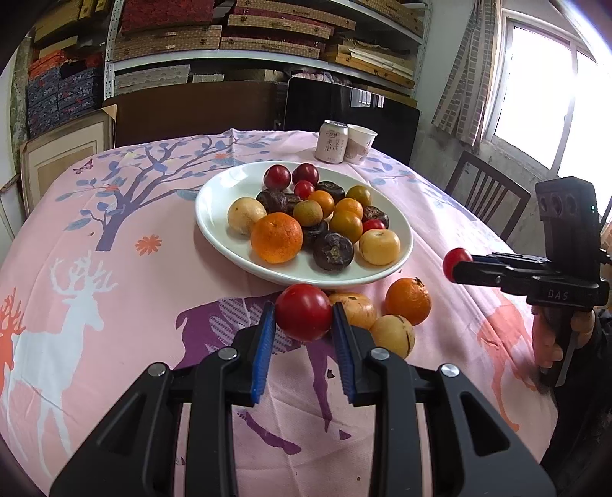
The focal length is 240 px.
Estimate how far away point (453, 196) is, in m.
1.30
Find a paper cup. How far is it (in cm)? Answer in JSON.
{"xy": [362, 137], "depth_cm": 46.7}
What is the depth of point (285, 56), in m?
0.91
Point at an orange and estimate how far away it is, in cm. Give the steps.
Location: (277, 233)
Endpoints: (259, 255), (295, 219)
Apparent span = sqrt((295 - 259)**2 + (255 - 219)**2) = 51 px
True span ~ 4.5 cm
Distance = focal length * true span / apparent span = 240 * 4.5 / 51 = 21.2 cm
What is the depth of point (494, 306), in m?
0.23
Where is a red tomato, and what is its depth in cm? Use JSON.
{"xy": [302, 309], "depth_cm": 11.1}
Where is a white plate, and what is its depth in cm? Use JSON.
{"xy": [243, 180], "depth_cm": 31.3}
